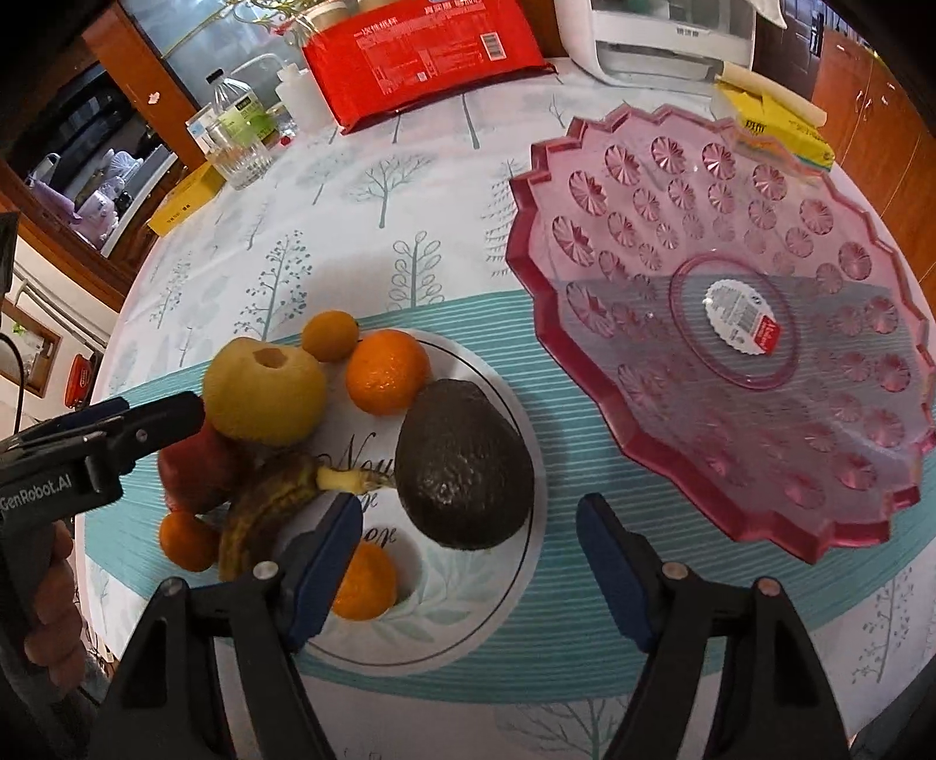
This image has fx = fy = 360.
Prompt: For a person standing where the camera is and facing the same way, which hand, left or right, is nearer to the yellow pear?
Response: Left

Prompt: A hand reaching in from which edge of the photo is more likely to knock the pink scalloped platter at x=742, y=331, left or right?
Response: Right

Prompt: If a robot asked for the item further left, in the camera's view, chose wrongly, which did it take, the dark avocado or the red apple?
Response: The dark avocado

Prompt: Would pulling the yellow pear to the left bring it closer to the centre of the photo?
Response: No

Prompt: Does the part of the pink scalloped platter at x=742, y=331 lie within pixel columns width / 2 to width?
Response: Yes

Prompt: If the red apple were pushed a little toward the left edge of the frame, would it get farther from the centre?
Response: Yes

